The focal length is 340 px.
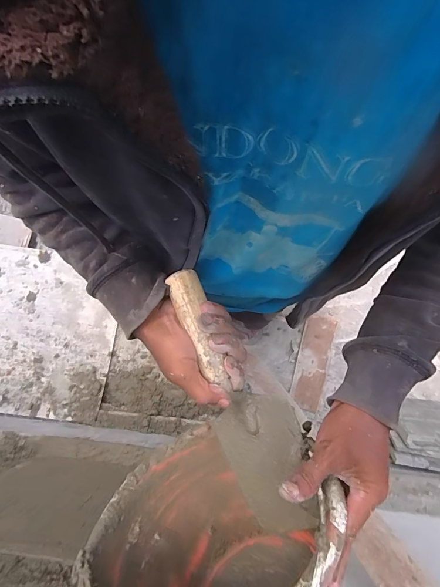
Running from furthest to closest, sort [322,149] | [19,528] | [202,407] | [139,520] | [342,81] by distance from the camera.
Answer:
[202,407], [19,528], [139,520], [322,149], [342,81]

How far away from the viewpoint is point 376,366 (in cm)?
32.5

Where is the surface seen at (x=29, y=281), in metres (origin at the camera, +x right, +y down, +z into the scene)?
(-0.719, -0.045, 1.295)

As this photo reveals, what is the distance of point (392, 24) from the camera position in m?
0.145

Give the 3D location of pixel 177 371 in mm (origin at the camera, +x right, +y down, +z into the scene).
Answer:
(-40, 73, 320)

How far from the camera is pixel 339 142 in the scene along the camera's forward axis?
0.627 ft

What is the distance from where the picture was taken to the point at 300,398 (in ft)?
3.992

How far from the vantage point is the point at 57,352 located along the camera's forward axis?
1.243 m

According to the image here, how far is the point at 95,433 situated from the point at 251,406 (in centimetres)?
87.1

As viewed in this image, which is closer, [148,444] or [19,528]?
[19,528]

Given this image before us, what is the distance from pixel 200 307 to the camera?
13.44 inches

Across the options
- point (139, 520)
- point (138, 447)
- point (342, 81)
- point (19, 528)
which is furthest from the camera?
point (138, 447)

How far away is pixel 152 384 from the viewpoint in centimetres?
125.1

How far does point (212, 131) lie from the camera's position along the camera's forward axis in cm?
19.9

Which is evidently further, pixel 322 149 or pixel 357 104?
pixel 322 149

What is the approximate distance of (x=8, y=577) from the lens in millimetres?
497

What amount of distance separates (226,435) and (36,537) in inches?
18.25

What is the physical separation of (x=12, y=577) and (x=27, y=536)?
0.100 meters

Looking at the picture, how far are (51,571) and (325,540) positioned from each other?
1.587ft

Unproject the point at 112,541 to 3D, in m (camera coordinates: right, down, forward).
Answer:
(-0.111, 0.257, 0.356)

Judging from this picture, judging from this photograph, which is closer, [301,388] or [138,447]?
[138,447]

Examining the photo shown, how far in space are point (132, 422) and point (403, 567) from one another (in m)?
0.845

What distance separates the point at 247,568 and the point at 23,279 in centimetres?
122.7
